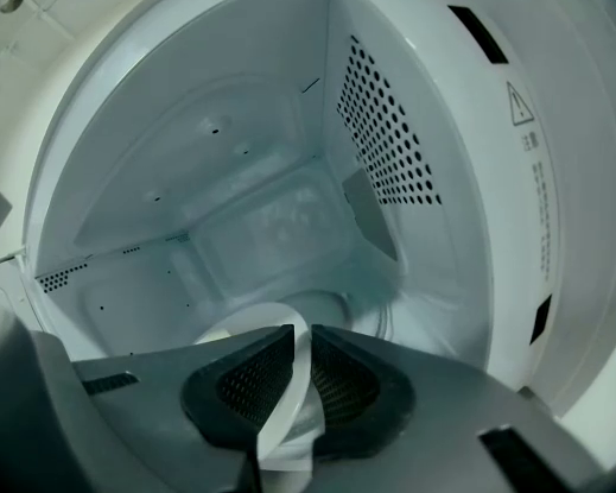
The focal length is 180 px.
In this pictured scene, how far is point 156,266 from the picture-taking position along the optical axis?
0.752 ft

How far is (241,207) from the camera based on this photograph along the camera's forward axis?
296mm

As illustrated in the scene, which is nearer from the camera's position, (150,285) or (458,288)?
(458,288)

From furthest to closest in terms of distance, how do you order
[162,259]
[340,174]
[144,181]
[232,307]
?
[232,307] > [162,259] > [340,174] > [144,181]

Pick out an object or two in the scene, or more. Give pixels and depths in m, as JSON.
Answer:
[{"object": "turntable", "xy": [340, 310], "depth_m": 0.189}]

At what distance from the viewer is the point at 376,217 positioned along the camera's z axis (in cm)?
12.6

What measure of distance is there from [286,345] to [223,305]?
0.272 m

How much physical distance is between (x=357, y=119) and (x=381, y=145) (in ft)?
0.070

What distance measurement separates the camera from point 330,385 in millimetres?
89

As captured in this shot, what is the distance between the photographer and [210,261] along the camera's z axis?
0.321m

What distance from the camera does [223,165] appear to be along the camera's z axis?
18.2 cm

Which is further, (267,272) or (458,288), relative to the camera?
(267,272)

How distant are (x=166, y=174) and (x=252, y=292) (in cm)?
25.6

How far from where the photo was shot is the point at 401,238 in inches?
3.69

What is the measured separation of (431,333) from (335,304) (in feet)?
0.388

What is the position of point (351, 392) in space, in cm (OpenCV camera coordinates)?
(2.1, 6.8, 7.1)

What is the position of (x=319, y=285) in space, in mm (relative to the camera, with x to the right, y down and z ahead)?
(17, 58, 261)

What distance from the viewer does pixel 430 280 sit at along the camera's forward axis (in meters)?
0.078
